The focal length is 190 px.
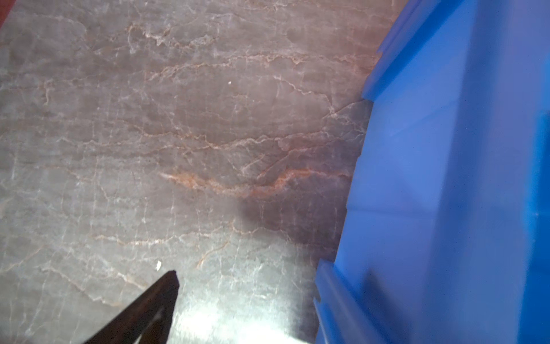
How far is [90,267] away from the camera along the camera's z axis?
0.154 meters

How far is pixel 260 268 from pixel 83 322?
0.467ft

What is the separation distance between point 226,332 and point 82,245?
13.3cm

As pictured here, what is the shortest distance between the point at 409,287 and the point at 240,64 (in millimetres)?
180

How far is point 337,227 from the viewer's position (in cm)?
14.8

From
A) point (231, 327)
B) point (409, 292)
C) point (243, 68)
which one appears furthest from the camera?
point (243, 68)

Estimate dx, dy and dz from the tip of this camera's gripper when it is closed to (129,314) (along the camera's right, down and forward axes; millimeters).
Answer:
(-49, -4, -27)

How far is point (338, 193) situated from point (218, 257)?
10.4cm

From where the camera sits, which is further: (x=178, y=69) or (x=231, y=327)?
(x=178, y=69)

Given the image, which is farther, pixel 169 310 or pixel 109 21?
pixel 109 21

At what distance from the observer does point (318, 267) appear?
14.1cm

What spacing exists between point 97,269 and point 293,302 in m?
0.156

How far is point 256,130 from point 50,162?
18.1cm

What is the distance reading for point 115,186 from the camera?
16.1 centimetres

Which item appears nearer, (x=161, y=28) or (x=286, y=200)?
(x=286, y=200)

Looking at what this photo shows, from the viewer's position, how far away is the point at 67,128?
0.171 m

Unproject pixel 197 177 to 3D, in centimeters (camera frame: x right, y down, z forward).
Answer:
(-6.2, 0.6, 15.9)

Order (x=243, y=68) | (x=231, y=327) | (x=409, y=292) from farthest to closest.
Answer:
(x=243, y=68) > (x=231, y=327) > (x=409, y=292)

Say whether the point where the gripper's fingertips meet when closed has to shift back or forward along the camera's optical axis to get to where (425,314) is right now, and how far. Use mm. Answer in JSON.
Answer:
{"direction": "back", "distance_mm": 32}

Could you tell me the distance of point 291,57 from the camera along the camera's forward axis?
0.552 ft

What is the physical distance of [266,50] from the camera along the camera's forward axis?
17.0cm

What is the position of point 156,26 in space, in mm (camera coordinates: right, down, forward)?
(-108, -125, 179)

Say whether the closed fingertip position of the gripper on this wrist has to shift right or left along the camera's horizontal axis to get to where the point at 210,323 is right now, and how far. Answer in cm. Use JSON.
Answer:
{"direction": "left", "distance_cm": 4.6}

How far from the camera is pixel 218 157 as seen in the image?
6.30 inches

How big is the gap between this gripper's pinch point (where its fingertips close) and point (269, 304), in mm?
65

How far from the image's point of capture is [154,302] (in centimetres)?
7.6

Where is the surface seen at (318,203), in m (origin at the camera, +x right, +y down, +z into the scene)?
(0.036, 0.024, 0.151)
